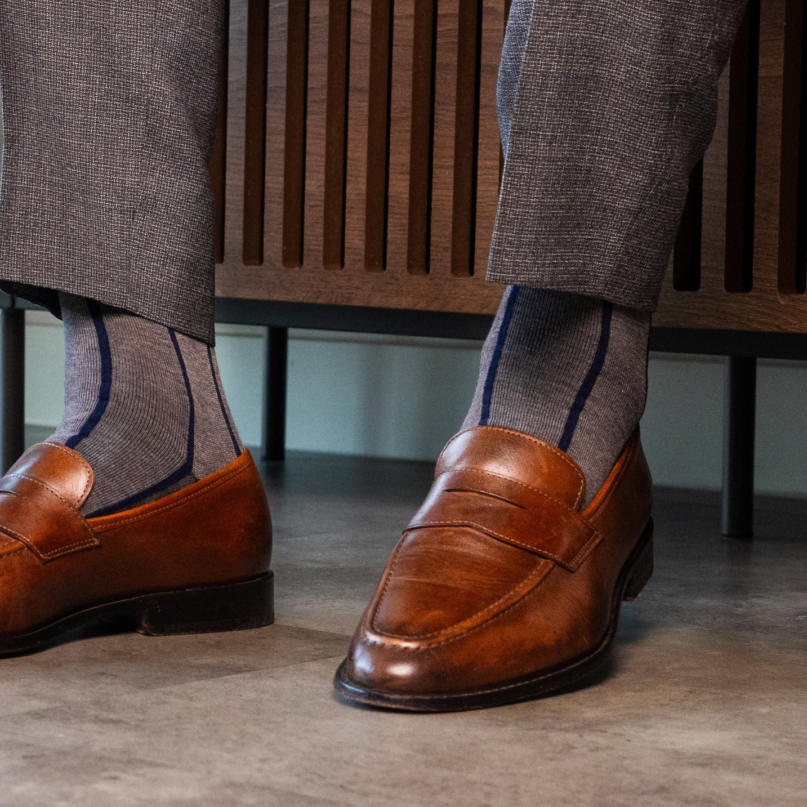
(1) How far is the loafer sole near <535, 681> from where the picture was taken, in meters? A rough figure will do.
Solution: 1.21
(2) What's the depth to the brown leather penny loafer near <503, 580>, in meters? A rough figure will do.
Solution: 1.23
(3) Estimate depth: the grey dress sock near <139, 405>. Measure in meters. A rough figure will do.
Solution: 1.39
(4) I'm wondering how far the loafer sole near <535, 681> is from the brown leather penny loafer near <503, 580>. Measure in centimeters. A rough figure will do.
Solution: 6
